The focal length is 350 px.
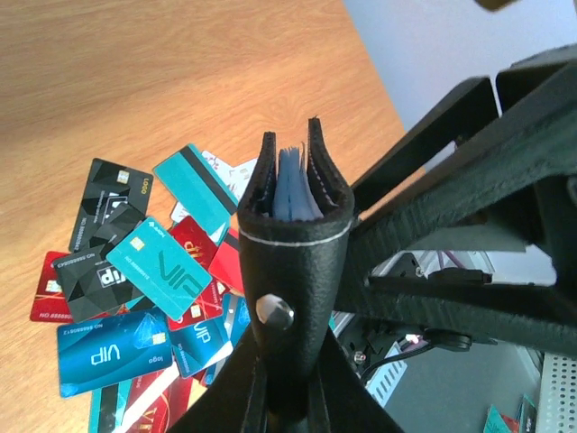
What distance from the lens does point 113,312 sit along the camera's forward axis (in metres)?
0.294

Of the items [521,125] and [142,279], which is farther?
[142,279]

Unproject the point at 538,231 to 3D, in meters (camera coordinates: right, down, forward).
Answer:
(0.093, 0.006, 0.129)

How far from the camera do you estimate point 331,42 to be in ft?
1.767

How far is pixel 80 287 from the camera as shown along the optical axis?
0.283m

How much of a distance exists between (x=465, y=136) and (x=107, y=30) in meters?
0.350

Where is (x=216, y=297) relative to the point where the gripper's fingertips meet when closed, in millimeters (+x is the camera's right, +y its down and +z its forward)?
(-69, 49, 254)

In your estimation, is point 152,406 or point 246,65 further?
point 246,65

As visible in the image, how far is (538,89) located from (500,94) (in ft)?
0.161

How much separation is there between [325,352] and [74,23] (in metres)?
0.378

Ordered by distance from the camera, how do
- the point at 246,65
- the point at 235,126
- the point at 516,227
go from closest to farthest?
the point at 516,227
the point at 235,126
the point at 246,65

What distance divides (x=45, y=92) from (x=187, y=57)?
0.148m

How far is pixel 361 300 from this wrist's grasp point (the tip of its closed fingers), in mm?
22

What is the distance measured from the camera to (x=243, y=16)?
1.453ft

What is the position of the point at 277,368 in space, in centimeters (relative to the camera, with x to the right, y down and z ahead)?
(-0.2, 3.1, 7.2)

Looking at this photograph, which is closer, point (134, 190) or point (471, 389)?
point (134, 190)

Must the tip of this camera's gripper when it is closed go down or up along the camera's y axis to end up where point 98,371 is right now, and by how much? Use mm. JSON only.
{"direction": "down", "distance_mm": 92}

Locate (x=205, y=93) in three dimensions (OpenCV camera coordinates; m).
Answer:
(-0.089, -0.133, 0.388)

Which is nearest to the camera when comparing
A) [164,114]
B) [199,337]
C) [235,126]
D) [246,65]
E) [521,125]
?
[521,125]

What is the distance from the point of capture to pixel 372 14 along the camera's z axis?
595mm

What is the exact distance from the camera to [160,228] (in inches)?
12.91

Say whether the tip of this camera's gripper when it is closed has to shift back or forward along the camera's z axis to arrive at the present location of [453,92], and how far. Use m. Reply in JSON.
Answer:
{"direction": "forward", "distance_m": 0.036}

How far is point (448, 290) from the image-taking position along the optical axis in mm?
92

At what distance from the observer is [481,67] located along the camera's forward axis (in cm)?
53.9

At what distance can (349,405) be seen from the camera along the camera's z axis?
2.17 inches

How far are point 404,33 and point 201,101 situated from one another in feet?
1.283

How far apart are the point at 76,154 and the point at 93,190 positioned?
0.111 ft
